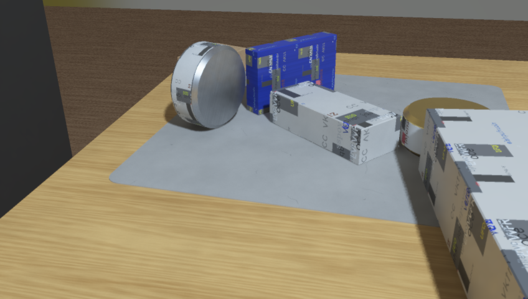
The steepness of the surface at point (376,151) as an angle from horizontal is 90°.
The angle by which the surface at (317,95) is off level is 0°.
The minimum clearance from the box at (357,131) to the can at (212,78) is 0.032 meters.
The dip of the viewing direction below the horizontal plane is 26°.
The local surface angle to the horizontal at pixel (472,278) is 90°.
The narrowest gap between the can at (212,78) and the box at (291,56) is 0.006 meters.
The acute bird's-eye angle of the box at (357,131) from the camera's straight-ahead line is 37°.
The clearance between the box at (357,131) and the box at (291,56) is 0.022 meters.
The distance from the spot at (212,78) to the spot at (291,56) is 0.106 meters.
